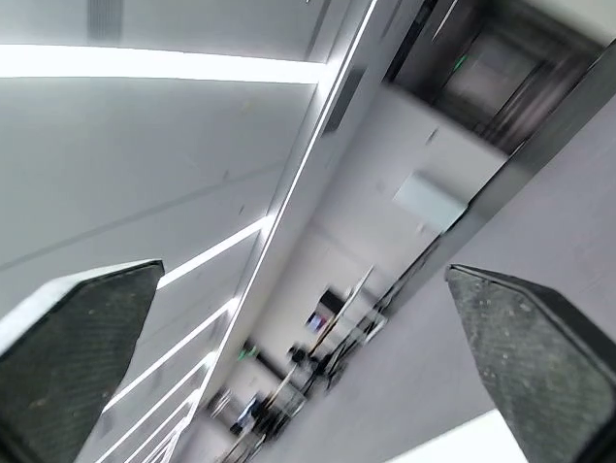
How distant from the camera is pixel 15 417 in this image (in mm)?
45

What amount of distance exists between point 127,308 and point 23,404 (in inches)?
1.18

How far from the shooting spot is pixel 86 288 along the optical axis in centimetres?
6.2

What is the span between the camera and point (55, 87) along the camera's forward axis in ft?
4.831

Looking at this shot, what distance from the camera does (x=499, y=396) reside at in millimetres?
70

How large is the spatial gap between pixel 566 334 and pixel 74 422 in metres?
0.096

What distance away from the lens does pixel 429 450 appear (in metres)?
0.467

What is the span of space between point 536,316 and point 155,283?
98 millimetres

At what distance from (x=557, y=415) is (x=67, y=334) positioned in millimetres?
96

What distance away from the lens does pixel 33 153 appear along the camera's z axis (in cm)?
151.9

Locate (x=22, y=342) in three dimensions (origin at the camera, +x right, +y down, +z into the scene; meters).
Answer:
(-0.048, 0.019, 0.048)

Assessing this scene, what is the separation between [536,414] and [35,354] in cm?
9.7

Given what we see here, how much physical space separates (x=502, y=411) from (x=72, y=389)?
9.5 cm

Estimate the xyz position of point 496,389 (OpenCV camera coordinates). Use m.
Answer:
(0.046, 0.039, 0.071)

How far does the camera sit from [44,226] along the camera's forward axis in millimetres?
1748

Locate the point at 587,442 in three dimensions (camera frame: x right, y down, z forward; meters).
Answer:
(0.048, 0.036, 0.047)

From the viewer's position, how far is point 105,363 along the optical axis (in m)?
0.066

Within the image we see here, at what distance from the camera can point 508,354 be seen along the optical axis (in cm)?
6.7
